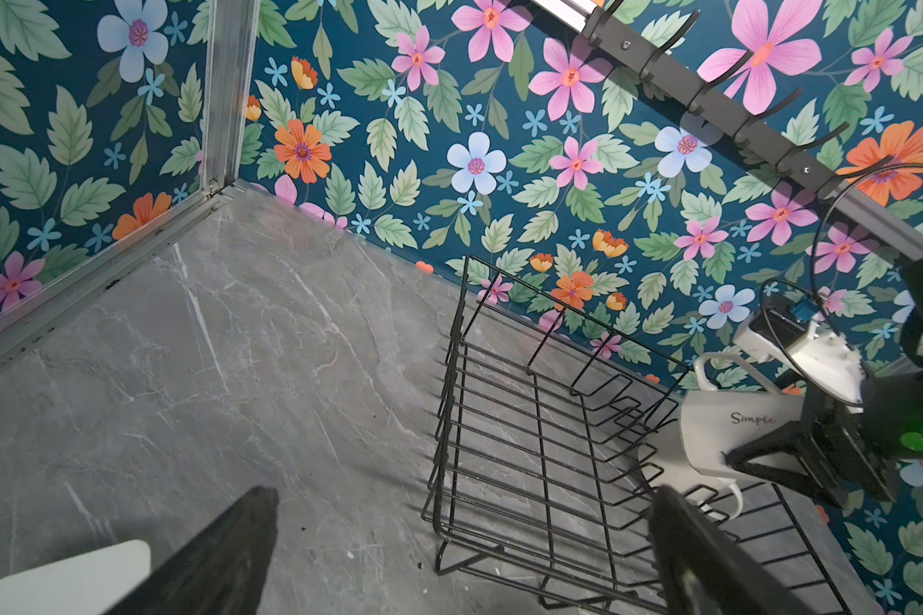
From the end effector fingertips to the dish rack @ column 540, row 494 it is 39.4 centimetres.
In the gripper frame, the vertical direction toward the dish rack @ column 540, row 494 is down.
